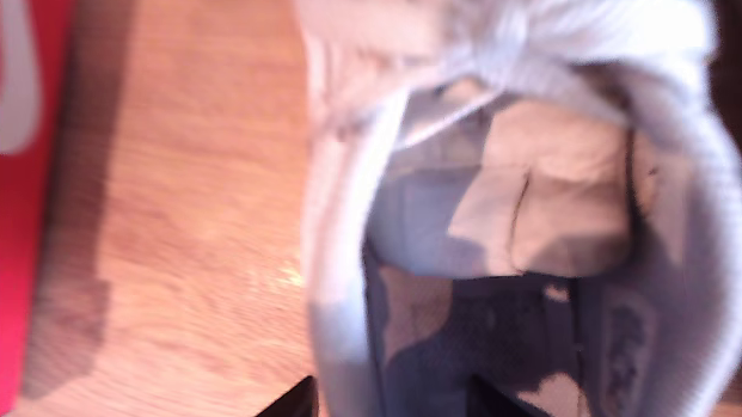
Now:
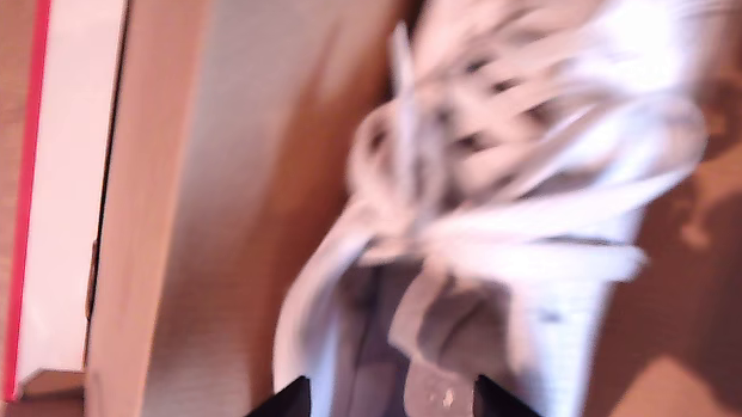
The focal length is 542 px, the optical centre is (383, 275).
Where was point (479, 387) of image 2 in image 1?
on the gripper
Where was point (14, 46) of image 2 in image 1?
out of view
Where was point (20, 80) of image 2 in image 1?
out of view
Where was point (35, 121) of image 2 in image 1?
out of view
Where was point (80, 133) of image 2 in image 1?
out of view
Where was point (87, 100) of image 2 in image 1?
out of view
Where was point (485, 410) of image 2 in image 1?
on the gripper
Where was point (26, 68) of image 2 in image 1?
out of view
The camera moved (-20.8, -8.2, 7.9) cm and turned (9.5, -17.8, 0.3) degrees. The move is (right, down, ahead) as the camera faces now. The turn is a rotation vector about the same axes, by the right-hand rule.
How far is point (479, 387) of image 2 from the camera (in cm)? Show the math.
In image 1: it moves with the camera, so can't triangulate
Depth by eye: about 12.5 cm
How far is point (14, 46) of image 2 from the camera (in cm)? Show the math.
In image 1: out of view, so can't triangulate
Depth by eye: about 36.9 cm
